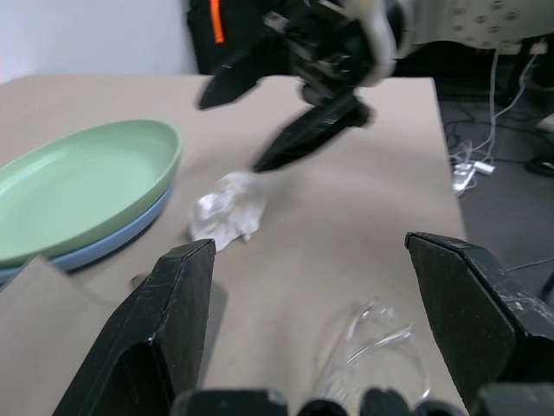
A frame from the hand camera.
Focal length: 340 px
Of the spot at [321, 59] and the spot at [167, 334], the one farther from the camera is the spot at [321, 59].
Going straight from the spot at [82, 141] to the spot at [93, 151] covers 0.017 m.
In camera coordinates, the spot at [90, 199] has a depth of 0.284 m.
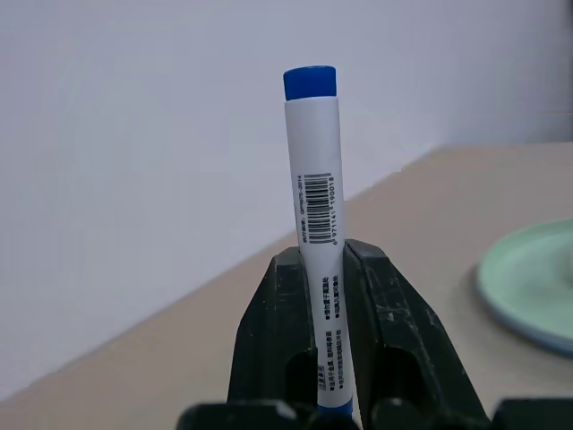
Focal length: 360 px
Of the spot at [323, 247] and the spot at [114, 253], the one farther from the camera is the spot at [114, 253].
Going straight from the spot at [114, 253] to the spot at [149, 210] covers 0.079 m.
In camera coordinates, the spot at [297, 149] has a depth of 0.084 m.
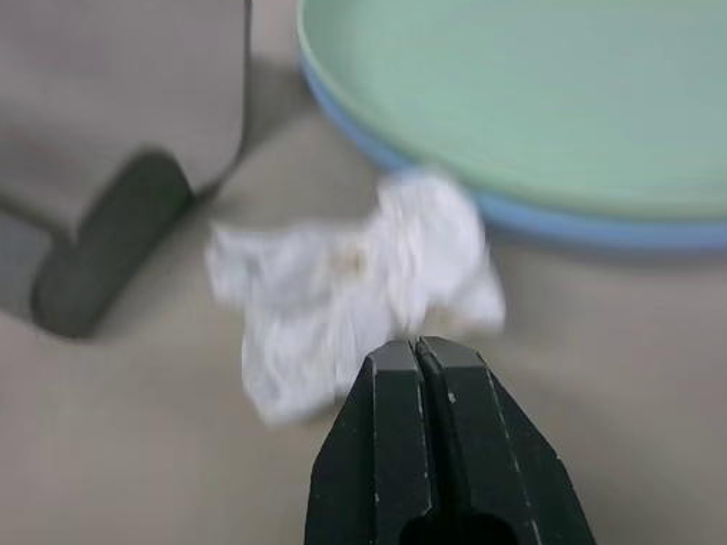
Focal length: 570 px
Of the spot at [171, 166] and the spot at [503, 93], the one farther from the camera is the spot at [503, 93].
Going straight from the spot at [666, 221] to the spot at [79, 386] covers 0.141 m.
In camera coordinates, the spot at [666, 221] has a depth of 0.123 m.
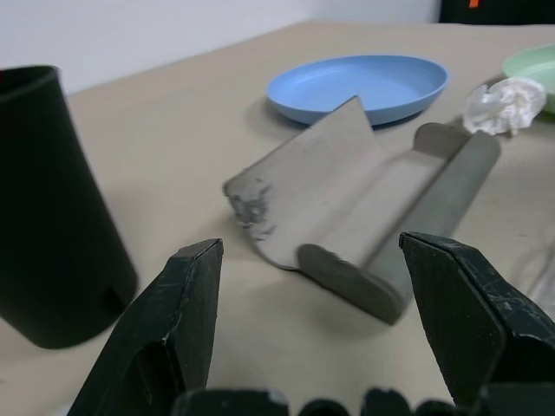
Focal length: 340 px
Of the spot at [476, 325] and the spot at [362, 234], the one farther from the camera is the spot at [362, 234].
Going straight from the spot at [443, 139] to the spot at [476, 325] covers 0.202 m.
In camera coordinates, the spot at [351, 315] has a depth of 0.154 m.
